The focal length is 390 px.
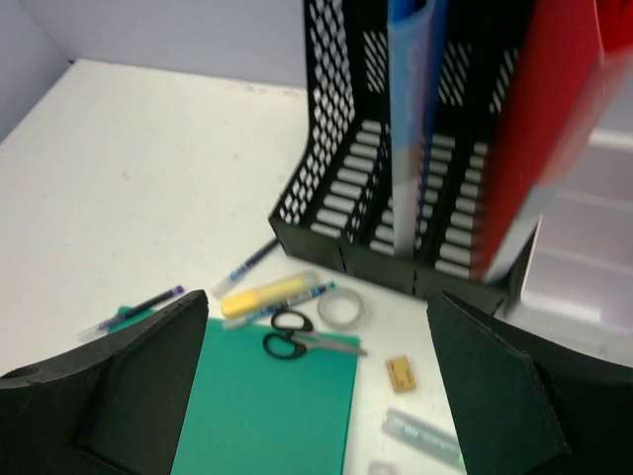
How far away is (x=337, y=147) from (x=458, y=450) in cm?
38.1

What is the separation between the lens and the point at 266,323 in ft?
1.491

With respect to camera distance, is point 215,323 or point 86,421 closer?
point 86,421

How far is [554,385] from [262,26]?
0.616 m

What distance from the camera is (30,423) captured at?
5.9 cm

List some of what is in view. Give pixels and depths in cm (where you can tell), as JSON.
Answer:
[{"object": "green folder", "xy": [267, 416], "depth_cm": 40.2}, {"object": "clear box", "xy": [584, 267]}, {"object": "red folder", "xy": [539, 129], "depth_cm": 23.3}, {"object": "blue folder", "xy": [410, 129], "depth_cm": 23.9}, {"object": "file holder", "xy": [336, 198], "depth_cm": 51.9}, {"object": "yellow highlighter", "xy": [262, 295], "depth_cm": 45.9}]

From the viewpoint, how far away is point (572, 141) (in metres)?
0.186

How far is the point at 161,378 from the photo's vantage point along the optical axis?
0.349 ft

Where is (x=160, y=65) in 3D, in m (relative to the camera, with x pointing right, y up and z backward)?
(-0.301, 0.326, -0.722)

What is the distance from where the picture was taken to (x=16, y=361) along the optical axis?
1.587 ft

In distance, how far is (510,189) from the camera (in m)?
0.284

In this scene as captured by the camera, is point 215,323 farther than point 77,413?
Yes

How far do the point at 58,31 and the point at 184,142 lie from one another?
396mm

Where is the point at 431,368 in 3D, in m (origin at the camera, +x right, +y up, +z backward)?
(0.114, -0.133, -0.402)

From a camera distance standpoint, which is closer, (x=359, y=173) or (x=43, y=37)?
(x=359, y=173)

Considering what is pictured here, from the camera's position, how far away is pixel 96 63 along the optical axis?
0.777 m

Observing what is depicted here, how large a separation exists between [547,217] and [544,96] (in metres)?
0.159

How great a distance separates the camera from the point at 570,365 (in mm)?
75
